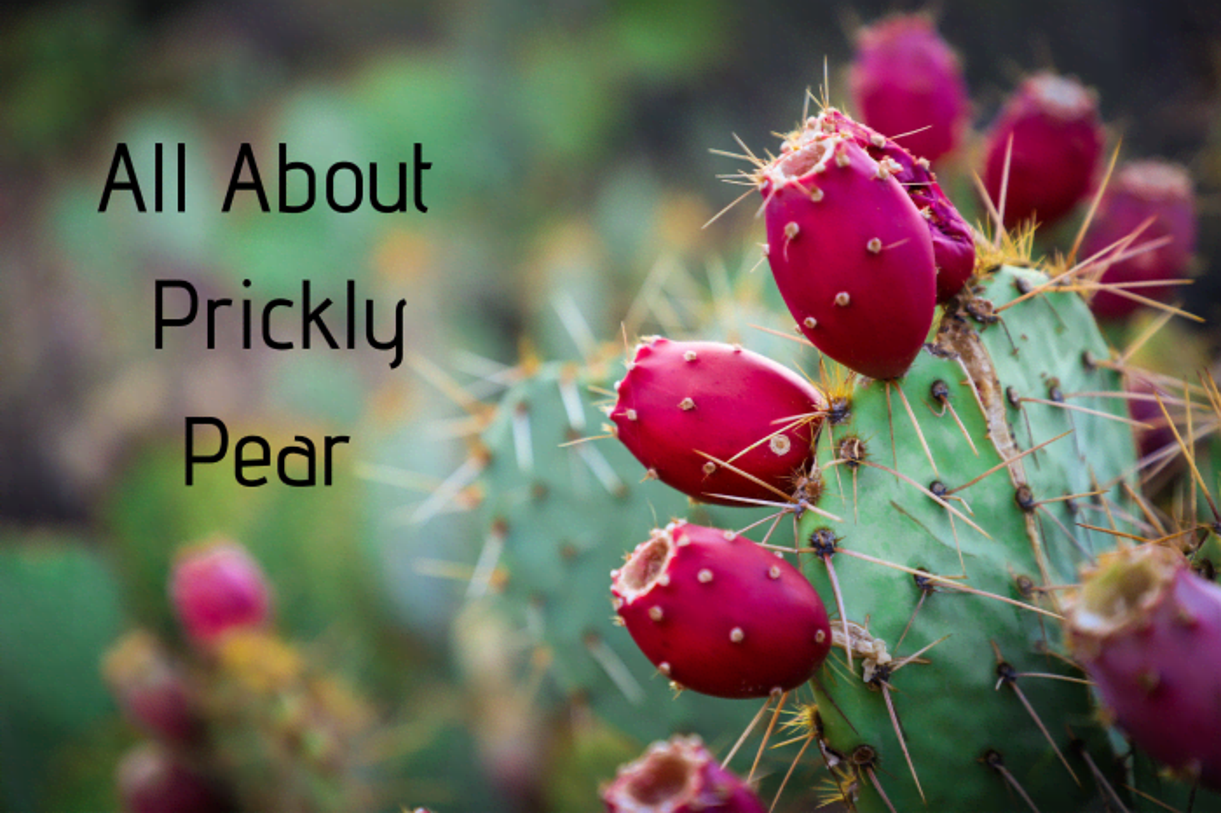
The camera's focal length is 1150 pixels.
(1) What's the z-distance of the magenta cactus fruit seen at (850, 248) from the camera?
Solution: 10.4 inches
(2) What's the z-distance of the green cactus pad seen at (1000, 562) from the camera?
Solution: 12.2 inches
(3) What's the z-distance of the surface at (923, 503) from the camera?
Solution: 11.9 inches
